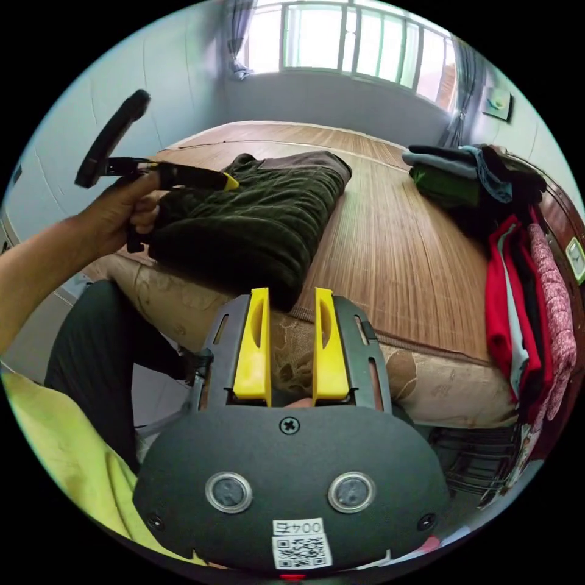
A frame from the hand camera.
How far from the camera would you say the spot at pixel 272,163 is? Looks like 316 mm.
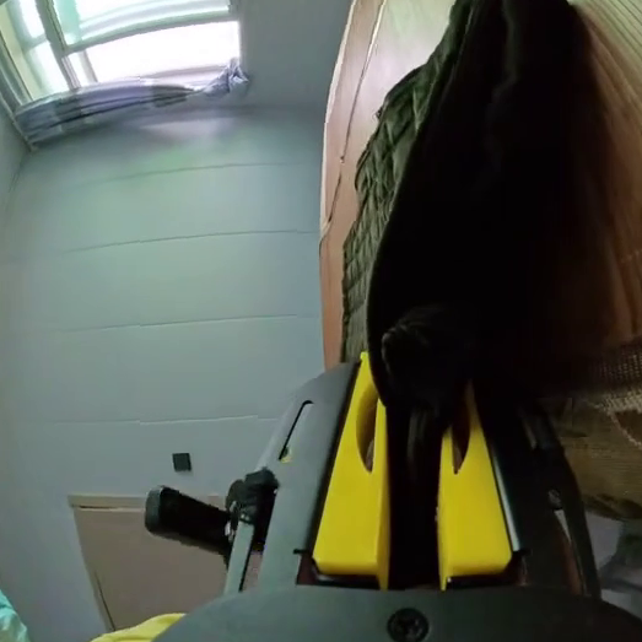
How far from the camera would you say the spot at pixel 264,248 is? Looks like 2110 mm.
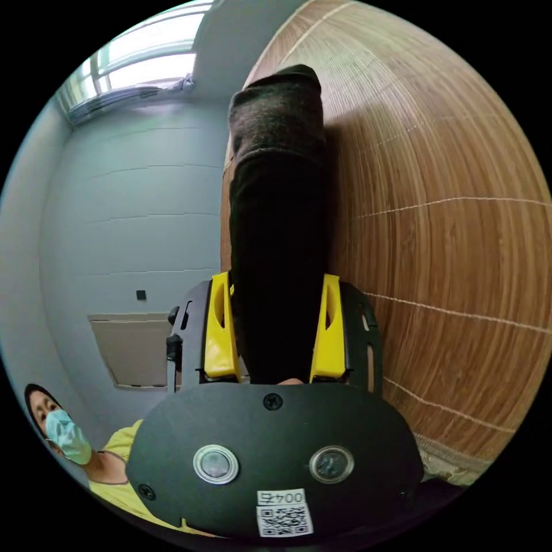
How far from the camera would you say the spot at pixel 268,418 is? Looks like 40 mm.
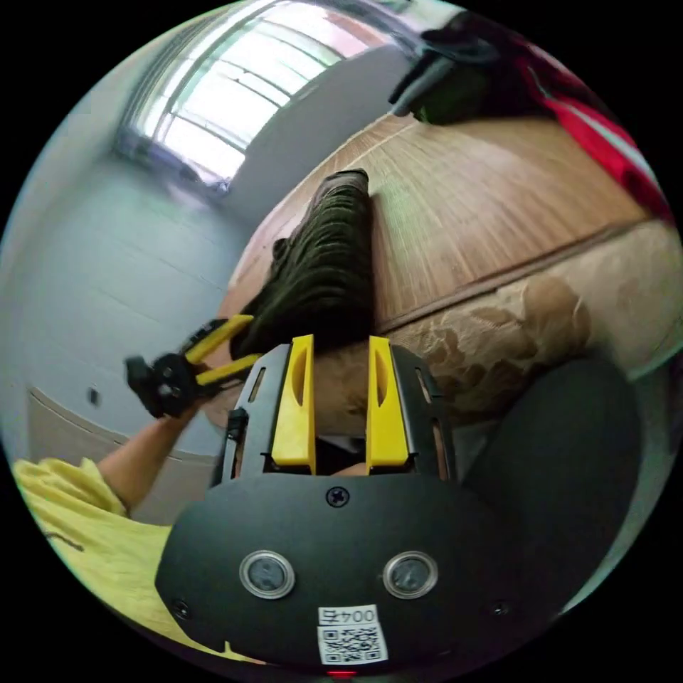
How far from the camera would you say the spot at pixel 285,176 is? Looks like 1609 mm.
